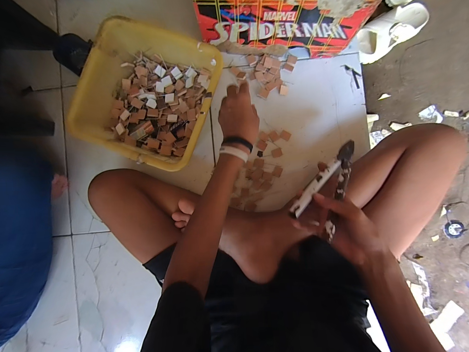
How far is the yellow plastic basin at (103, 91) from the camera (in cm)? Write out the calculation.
Edge pixels: (167, 30), (122, 155)
Physical size: about 30.6 cm
Apparent size = sqrt((167 - 122)^2 + (155 - 30)^2) = 133 px
Focal length: about 200 px
Depth = focal length * physical size / apparent size = 200 * 30.6 / 133 = 46.0 cm
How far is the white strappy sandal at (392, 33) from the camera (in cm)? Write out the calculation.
Edge pixels: (358, 52), (426, 7)
Physical size: about 24.1 cm
Apparent size = sqrt((426 - 358)^2 + (52 - 7)^2) = 82 px
Depth = focal length * physical size / apparent size = 200 * 24.1 / 82 = 58.8 cm
